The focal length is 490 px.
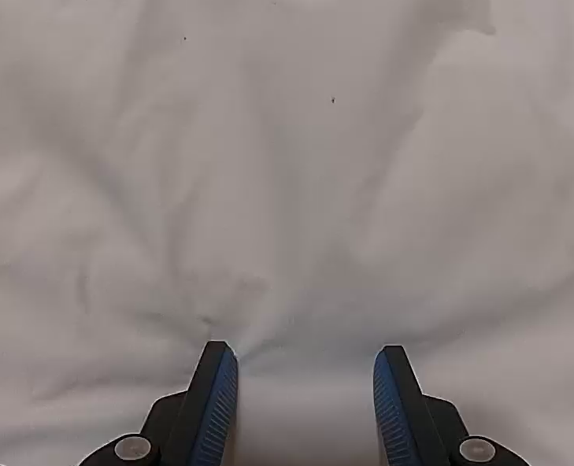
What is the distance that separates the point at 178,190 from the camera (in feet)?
0.482

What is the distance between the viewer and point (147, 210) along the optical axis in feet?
0.472

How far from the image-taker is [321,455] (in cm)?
12.4

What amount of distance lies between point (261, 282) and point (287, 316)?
0.012 meters

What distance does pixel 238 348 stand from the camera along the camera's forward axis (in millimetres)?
132

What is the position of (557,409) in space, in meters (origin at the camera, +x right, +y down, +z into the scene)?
(0.084, 0.056, 0.128)

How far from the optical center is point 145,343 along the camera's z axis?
12.9 centimetres

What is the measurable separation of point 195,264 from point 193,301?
11 millimetres

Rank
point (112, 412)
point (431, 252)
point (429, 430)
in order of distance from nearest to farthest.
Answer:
point (429, 430) < point (112, 412) < point (431, 252)

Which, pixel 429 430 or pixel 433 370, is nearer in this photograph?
pixel 429 430

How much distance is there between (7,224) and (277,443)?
10.6 centimetres

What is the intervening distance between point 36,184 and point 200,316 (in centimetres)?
7.1

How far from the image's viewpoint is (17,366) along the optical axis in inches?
4.81

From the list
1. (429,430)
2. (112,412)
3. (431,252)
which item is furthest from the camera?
(431,252)

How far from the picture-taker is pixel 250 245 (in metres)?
0.142

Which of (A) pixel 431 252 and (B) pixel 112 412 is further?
(A) pixel 431 252

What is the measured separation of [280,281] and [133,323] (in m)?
0.044

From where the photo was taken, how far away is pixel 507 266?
5.61 inches

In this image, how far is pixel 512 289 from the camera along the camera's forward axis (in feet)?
0.461

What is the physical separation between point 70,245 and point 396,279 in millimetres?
98

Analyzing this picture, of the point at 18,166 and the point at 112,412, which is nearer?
the point at 112,412

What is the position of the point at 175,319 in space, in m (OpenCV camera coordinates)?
(-0.031, 0.024, 0.133)

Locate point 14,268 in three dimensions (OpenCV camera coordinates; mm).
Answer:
(-83, 11, 132)
